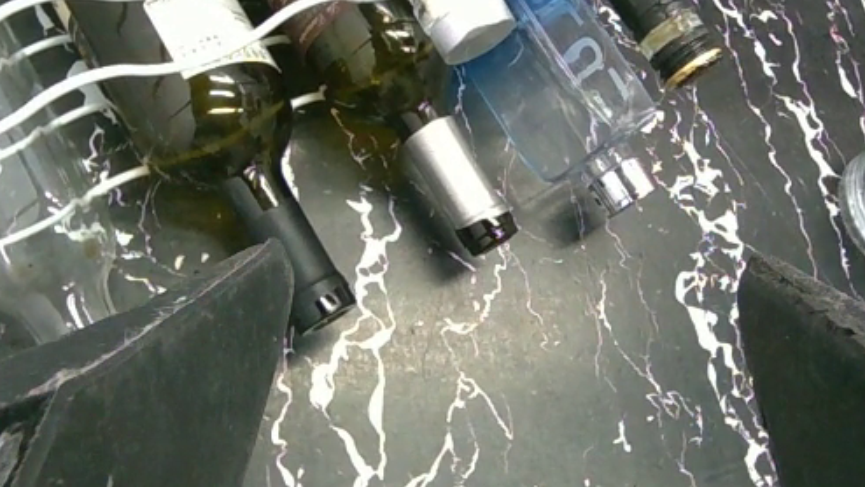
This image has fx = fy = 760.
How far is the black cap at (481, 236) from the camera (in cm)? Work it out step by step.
Real size ~ 2.8 cm
Endpoints: (463, 243), (516, 226)
Size in pixels = sqrt((516 - 463)**2 + (243 - 226)**2) = 56 px
Distance from the camera = focal length * real size / size in pixels = 760 * 2.8 / 56 = 38.0 cm
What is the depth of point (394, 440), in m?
0.368
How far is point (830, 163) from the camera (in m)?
0.528
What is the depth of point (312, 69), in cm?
38.5
